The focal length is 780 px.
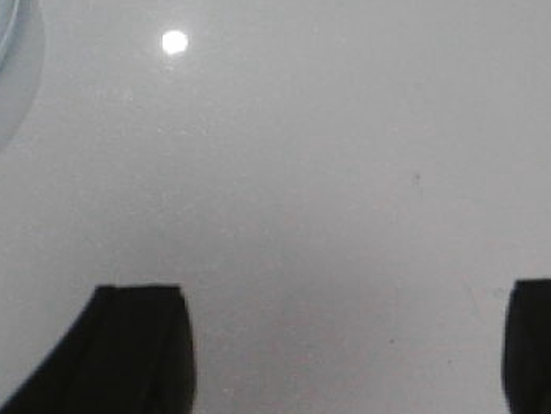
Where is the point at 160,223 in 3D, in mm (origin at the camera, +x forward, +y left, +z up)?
(354, 51, -7)

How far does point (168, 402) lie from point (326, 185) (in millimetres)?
261

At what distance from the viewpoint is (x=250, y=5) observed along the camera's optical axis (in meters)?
0.391

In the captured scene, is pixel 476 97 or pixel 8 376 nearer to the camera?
pixel 8 376

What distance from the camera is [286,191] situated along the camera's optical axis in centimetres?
35.7

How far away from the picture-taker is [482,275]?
0.341 metres

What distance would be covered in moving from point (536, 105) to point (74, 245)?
0.224 metres

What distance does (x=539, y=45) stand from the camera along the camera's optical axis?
0.379 metres

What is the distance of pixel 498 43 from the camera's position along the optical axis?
1.246ft

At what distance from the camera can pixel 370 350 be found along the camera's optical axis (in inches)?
13.10

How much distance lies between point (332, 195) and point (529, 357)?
0.257m

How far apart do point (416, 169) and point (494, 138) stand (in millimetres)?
42

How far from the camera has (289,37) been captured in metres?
0.384

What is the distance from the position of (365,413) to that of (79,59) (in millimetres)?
212

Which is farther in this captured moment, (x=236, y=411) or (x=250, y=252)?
(x=250, y=252)

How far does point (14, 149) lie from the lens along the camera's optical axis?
36.8 cm

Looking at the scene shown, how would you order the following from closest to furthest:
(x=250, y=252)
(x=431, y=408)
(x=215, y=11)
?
(x=431, y=408)
(x=250, y=252)
(x=215, y=11)

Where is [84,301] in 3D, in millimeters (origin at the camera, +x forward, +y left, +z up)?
(341, 80, -39)

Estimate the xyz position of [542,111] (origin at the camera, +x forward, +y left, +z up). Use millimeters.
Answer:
(367, -129, 46)

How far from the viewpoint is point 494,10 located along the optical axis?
0.386 metres

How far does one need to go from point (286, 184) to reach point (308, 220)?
2.0cm

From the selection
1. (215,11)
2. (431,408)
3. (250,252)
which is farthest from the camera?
(215,11)

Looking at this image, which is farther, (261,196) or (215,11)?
(215,11)
